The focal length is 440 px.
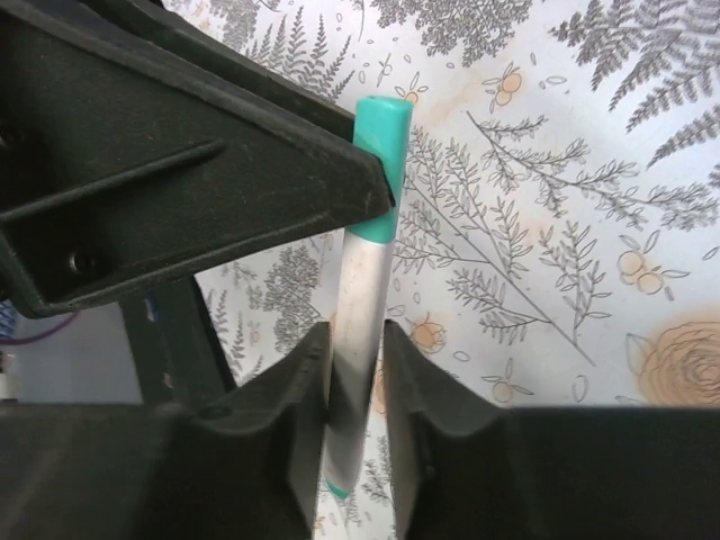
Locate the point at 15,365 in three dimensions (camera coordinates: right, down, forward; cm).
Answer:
(-59.6, 15.6, 75.4)

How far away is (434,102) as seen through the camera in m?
0.25

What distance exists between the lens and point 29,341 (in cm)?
71.6

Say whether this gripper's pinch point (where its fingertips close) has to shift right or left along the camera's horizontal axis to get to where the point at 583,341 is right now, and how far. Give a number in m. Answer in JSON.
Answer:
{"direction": "right", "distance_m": 0.093}

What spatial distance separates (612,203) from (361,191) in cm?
13.8

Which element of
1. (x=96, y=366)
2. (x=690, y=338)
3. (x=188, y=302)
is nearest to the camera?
(x=690, y=338)

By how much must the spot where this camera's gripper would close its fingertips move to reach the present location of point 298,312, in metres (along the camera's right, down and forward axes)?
(-0.040, 0.006, 0.147)

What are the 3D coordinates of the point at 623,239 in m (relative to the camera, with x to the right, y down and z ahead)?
(0.106, -0.014, 0.177)

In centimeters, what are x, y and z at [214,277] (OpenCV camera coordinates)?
(-12.2, 0.2, 37.0)

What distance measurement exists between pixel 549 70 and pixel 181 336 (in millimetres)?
347

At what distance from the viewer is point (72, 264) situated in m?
0.10

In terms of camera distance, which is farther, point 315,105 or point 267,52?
point 267,52

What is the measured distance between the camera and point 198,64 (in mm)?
103

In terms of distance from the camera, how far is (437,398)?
83 millimetres

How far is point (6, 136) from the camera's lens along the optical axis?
0.305 feet

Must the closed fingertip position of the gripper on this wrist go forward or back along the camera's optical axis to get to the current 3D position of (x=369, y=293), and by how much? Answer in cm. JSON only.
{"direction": "back", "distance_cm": 4.1}

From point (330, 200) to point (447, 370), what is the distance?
0.15m

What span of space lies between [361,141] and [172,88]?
39mm

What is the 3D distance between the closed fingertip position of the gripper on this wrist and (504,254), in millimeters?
96

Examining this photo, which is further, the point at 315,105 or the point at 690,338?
the point at 690,338

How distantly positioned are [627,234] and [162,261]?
0.560ft

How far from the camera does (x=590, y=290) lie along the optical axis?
7.18 inches

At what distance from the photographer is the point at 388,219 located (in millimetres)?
100

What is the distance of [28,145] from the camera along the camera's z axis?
96 mm

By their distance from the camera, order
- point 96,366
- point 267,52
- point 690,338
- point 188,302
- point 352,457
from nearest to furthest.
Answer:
point 352,457
point 690,338
point 267,52
point 188,302
point 96,366

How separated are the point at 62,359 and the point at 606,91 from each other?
27.10 inches

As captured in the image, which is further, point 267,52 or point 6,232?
point 267,52
